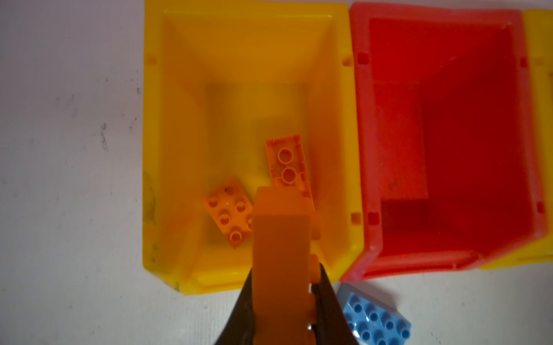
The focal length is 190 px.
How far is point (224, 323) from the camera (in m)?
0.178
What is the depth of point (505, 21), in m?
0.130
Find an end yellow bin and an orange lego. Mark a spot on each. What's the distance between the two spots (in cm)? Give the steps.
End yellow bin: at (248, 66), depth ≈ 15.9 cm
Orange lego: at (227, 204), depth ≈ 16.2 cm
Difference across the image ≈ 10.8 cm
Depth difference = 16.2 - 15.9 = 0.3 cm
Straight-line distance = sqrt(difference across the image^2 + depth difference^2) = sqrt(10.8^2 + 0.3^2) = 10.8 cm
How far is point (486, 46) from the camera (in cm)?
14.4
